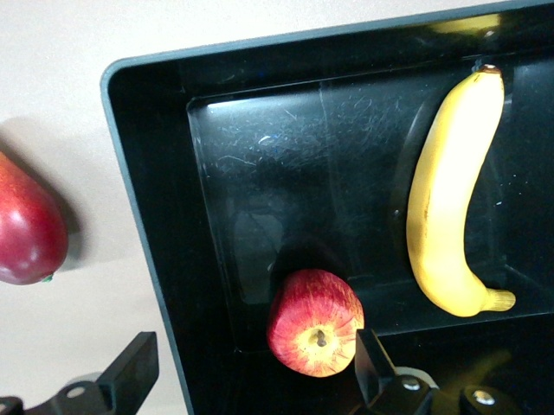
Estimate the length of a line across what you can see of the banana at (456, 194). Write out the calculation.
Actual size ≈ 17.2 cm
Edge pixels: (451, 90), (463, 316)
Size in the image = sqrt((463 - 451)^2 + (316 - 90)^2) = 226 px
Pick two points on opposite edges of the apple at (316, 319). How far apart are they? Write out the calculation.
Actual size ≈ 7.3 cm
Edge pixels: (299, 373), (331, 273)
Size in the image = sqrt((331 - 299)^2 + (373 - 273)^2) = 105 px
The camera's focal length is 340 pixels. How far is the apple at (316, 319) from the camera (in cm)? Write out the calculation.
Distance = focal length * actual size / size in the image = 340 * 7.3 / 105 = 23.6 cm
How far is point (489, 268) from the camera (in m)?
0.283
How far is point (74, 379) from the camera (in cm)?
30.8
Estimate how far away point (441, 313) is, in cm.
29.4
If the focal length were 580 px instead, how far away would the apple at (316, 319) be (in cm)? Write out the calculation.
Distance = focal length * actual size / size in the image = 580 * 7.3 / 105 = 40.3 cm
